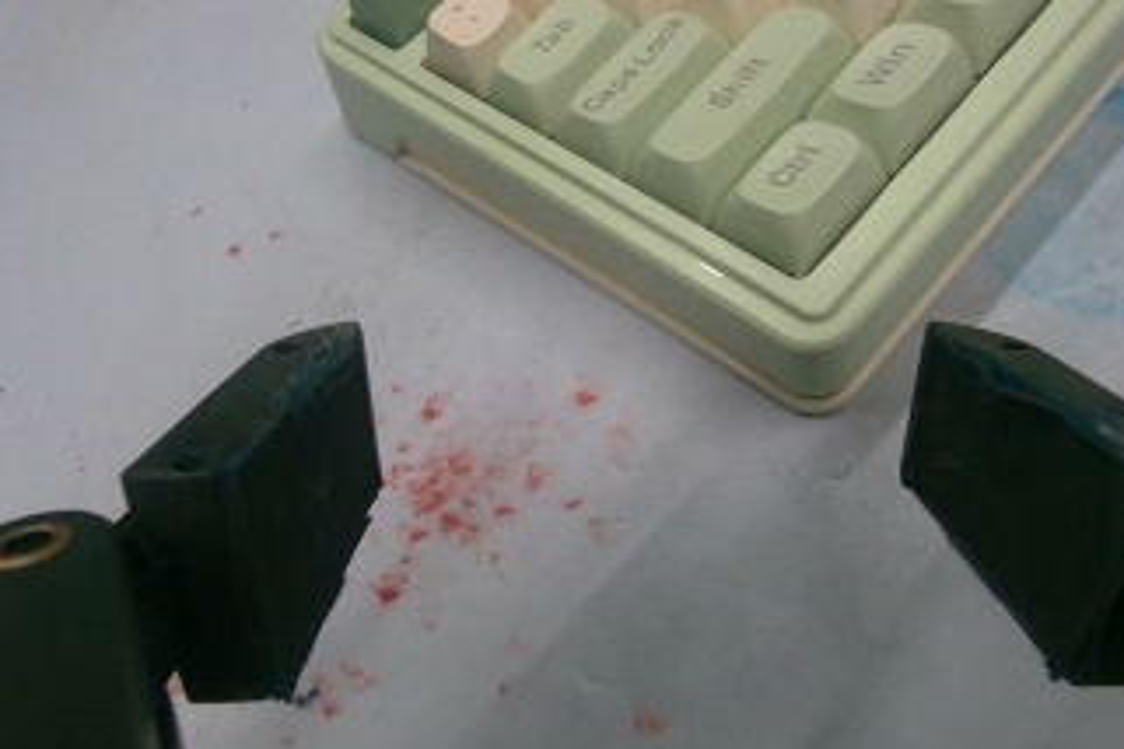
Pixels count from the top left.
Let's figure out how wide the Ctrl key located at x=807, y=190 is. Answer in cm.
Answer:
About 2.2 cm.
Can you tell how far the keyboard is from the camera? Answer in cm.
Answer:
About 11.8 cm.
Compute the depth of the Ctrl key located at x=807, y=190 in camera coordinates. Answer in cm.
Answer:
About 11.3 cm.
